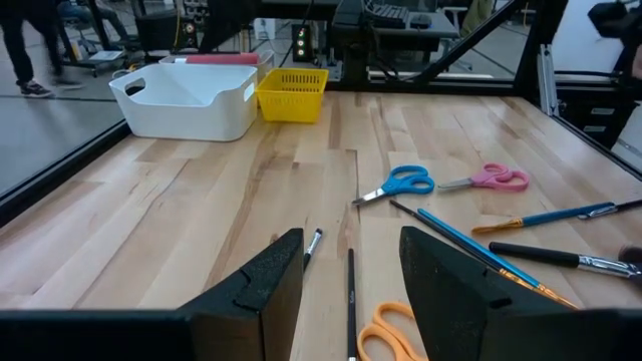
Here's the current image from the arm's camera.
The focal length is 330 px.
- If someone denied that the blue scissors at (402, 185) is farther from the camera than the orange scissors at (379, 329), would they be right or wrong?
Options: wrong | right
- wrong
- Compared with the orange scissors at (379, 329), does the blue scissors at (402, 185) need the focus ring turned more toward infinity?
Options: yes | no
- yes
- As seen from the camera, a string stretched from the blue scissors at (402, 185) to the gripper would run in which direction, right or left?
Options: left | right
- left
